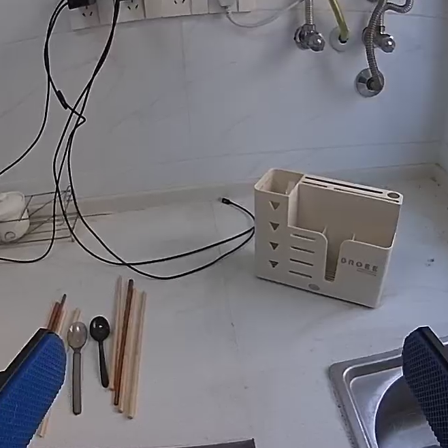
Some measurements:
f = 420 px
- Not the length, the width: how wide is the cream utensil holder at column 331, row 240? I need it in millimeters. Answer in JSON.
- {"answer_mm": 208}
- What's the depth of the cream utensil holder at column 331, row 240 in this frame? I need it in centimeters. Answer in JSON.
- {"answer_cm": 63.2}
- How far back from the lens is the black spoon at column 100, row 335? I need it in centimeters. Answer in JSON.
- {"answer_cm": 58.8}
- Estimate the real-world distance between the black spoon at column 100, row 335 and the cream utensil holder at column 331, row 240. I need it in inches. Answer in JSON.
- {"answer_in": 15.0}
